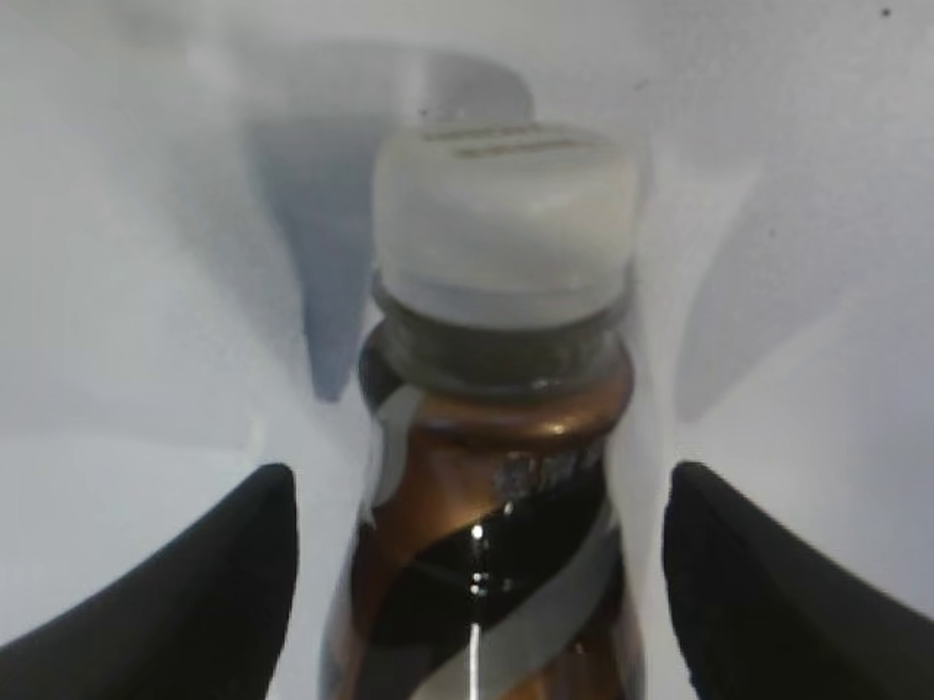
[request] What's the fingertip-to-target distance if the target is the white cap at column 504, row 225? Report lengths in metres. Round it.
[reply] 0.06
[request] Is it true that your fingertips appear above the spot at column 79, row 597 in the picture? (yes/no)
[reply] Yes.
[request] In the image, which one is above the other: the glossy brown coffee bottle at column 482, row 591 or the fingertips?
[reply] The fingertips.
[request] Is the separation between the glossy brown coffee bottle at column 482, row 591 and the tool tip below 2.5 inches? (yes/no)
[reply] Yes.
